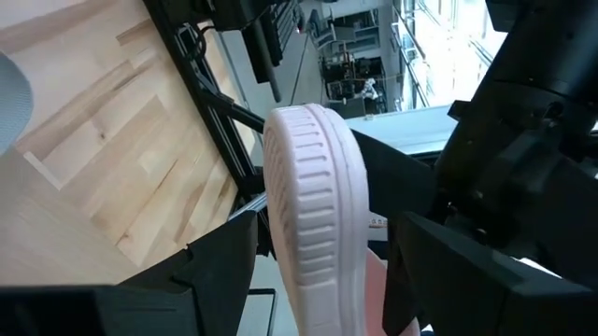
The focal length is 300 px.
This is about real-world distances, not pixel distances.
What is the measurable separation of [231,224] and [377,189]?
0.060m

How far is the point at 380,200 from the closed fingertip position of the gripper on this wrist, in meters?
0.026

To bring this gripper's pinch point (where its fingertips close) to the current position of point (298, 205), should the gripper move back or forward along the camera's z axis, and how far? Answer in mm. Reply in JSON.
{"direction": "back", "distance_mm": 19}

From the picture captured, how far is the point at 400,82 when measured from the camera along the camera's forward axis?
478.6 centimetres

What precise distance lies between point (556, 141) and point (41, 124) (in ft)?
1.287

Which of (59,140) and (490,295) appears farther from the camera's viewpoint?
(59,140)

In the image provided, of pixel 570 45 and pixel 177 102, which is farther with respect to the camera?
pixel 177 102

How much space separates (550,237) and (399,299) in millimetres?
84

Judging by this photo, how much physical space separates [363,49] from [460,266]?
204.37 inches

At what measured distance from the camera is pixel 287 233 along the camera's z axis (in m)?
0.101

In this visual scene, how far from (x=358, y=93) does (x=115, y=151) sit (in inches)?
191.84

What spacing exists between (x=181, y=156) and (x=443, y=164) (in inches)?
16.72

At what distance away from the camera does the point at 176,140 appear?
19.04 inches

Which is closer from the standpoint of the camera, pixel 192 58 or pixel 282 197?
pixel 282 197

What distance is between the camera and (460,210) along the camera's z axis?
0.153 m

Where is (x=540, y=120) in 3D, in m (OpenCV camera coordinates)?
(0.110, -0.023, 0.139)

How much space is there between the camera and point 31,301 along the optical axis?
0.035 meters

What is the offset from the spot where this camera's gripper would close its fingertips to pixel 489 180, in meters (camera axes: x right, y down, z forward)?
(0.079, -0.014, 0.034)

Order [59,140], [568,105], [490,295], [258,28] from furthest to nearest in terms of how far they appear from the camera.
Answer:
[258,28], [59,140], [568,105], [490,295]

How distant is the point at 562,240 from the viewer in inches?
4.85

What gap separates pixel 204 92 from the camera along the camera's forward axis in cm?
53.3

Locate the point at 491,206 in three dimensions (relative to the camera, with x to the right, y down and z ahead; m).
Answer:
(0.089, 0.017, 0.142)

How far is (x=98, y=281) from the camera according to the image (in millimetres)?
269

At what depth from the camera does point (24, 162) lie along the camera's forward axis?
0.223 m

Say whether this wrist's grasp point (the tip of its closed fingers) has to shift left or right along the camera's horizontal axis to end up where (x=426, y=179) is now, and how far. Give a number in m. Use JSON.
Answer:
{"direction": "right", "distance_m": 0.044}

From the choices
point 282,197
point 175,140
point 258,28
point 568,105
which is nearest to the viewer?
point 282,197

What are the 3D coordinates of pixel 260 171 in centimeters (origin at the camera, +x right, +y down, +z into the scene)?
(-9.9, 0.1, 72.2)
